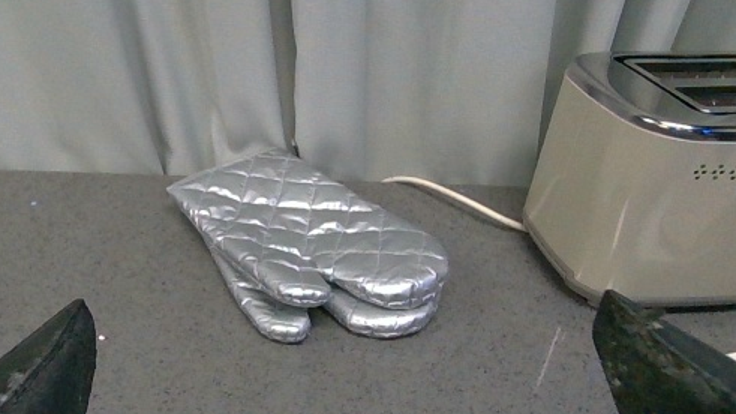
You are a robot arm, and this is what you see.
**Question:** How much reach is still needed along the approach axis to get level with the toaster?
1) 65.6 centimeters 2) 45.2 centimeters 3) 31.2 centimeters
**Answer:** 3) 31.2 centimeters

**Question:** If I wanted my jaws lined up with the toaster, how far would I slide sideways?
1) left 26.6 centimeters 2) right 26.6 centimeters
**Answer:** 2) right 26.6 centimeters

